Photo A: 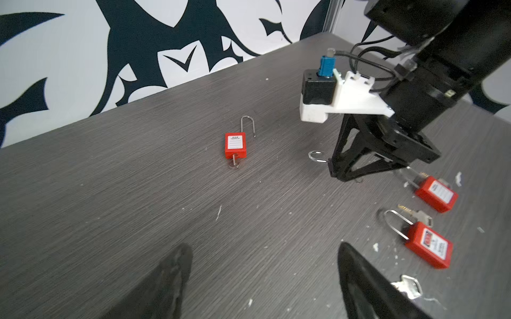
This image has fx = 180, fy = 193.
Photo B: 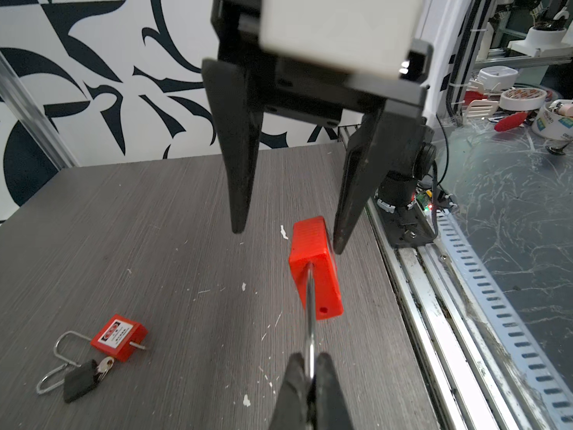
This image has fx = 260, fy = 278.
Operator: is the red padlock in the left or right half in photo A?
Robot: right
